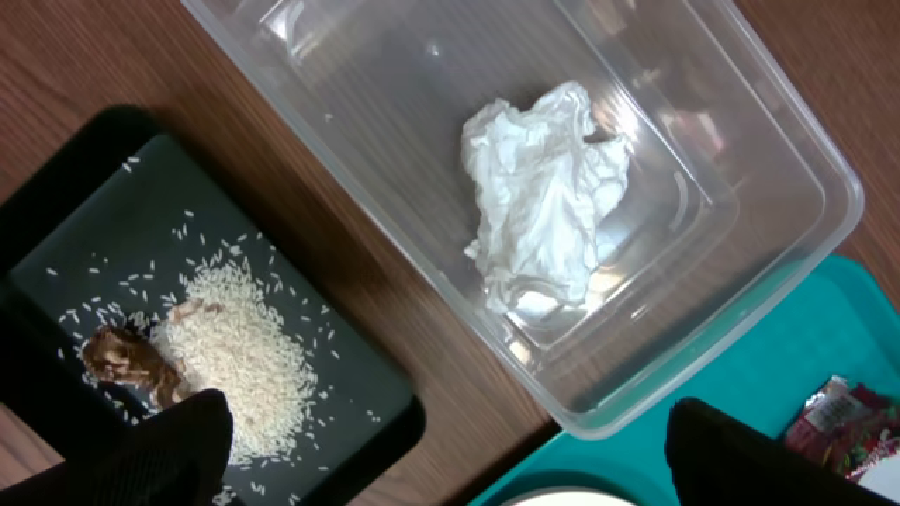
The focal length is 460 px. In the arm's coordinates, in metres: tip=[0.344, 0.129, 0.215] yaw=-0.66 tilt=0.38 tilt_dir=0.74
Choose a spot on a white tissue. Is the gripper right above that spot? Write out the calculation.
White tissue: pixel (551, 177)
Going straight down, the gripper lands at: (428, 275)
Offset right in the picture ≈ 0.069 m
Offset up in the picture ≈ 0.063 m
Picture right, in the arm's axes = (cos(yaw), sin(yaw)) = (cos(-0.66), sin(-0.66)) = (0.790, -0.613)
Picture up, in the arm's axes = (-sin(yaw), cos(yaw)) = (0.613, 0.790)
Move = offset right · picture right + offset up · picture up = 0.069 · (0.790, -0.613) + 0.063 · (0.613, 0.790) = (0.093, 0.007) m
Target = tip + move = (0.344, 0.129) + (0.093, 0.007) = (0.437, 0.136) m
Distance to move = √(0.093² + 0.007²) = 0.093 m
Lined up (within 0.02 m)? 0.093 ≥ 0.02, so no
